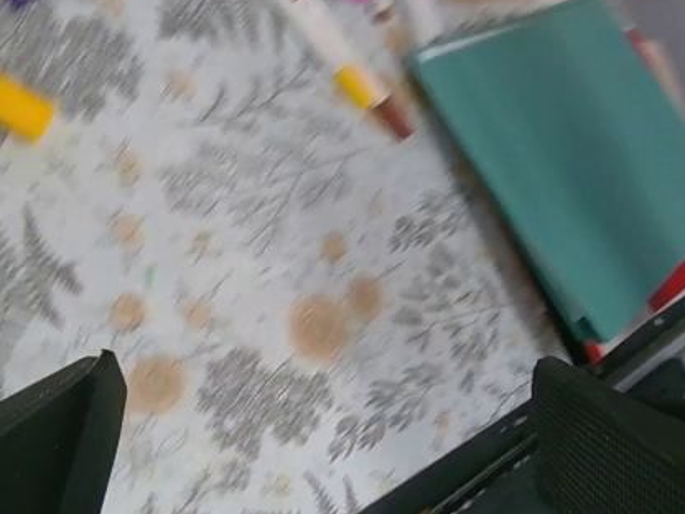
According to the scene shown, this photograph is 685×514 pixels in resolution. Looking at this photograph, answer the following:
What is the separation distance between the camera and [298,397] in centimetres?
40.6

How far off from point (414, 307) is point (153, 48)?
0.748 feet

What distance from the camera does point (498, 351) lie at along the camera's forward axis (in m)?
0.512

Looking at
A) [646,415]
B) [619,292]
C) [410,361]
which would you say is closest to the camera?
[646,415]

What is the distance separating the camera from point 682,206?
0.605 metres

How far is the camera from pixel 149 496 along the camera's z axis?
34.5 cm

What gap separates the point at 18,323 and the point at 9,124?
0.095 m

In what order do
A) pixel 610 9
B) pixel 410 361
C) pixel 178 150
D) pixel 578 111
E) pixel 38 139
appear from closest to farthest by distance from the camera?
pixel 38 139
pixel 178 150
pixel 410 361
pixel 578 111
pixel 610 9

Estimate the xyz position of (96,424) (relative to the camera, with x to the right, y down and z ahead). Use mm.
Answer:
(-46, 31, 131)

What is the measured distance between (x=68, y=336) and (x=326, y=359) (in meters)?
0.151

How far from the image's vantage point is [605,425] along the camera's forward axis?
10.8 centimetres

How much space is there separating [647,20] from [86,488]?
0.818 m

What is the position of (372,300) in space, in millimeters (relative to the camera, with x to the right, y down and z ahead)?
(19, 28, 453)

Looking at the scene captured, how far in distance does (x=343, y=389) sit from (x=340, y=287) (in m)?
0.063

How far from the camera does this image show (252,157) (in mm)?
423

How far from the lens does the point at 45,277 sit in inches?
13.32

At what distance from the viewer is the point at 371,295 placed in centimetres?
45.4

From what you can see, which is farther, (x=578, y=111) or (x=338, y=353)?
(x=578, y=111)

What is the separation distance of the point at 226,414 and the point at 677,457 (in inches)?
12.36

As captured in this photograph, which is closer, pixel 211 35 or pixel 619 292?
pixel 211 35

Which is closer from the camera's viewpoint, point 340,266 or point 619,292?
point 340,266

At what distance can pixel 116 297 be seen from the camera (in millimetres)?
357

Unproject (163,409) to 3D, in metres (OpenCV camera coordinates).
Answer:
(-0.091, 0.078, 0.358)
